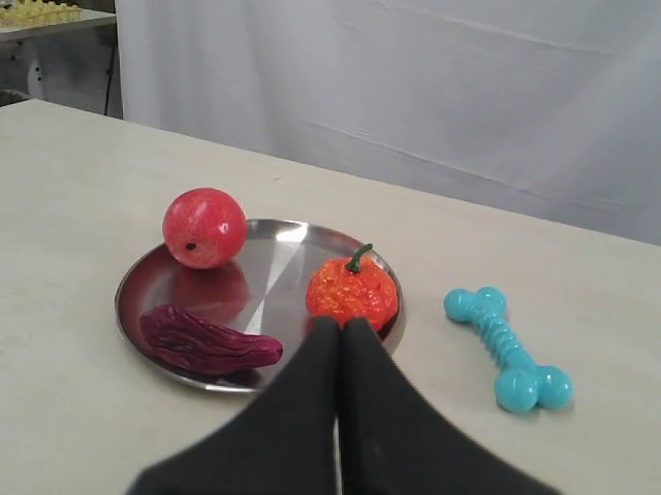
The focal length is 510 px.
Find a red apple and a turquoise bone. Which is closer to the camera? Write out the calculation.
Red apple: pixel (205, 227), depth ≈ 48.2 cm
Turquoise bone: pixel (507, 348), depth ≈ 41.6 cm
Comparison: 41.6 < 48.2
Closer: turquoise bone
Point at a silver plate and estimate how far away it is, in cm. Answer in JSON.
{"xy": [272, 273], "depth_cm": 52.4}
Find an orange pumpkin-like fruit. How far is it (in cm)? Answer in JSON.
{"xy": [352, 291], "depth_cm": 43.0}
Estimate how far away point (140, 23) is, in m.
1.210
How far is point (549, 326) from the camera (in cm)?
48.6
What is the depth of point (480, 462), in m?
0.063
